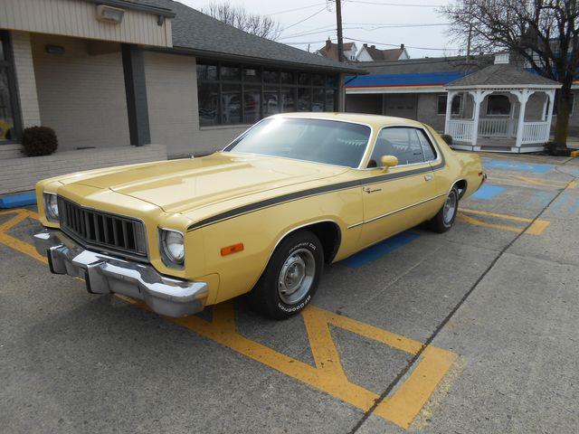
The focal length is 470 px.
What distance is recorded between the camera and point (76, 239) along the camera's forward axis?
359cm

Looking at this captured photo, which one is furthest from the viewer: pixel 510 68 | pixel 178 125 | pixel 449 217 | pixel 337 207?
pixel 510 68

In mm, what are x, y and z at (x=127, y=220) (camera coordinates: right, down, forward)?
(-1079, 21, 3111)

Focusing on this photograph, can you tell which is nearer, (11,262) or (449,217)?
(11,262)

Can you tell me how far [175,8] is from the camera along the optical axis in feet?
50.3

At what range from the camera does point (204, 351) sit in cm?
335

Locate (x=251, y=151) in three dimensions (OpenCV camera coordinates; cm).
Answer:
(-40, -70, 500)

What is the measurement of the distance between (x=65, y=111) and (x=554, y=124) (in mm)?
27433

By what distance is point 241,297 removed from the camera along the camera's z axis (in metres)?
3.93

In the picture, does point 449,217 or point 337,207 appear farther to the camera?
point 449,217

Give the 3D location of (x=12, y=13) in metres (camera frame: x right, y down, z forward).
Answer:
(-4.56, -3.36, 7.71)

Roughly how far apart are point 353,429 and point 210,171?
2408mm

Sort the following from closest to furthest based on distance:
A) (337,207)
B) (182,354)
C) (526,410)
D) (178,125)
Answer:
(526,410)
(182,354)
(337,207)
(178,125)

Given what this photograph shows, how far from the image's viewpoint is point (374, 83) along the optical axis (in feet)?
98.9

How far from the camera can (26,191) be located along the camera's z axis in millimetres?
8273

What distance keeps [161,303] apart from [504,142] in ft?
61.3

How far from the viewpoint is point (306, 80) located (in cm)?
1794

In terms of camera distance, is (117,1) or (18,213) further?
(117,1)

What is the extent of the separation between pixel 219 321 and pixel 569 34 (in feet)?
61.0

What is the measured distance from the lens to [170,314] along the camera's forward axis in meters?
2.90

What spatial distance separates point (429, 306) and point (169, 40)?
873cm

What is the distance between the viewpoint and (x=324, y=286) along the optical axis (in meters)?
4.53

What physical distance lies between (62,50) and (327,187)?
928 centimetres
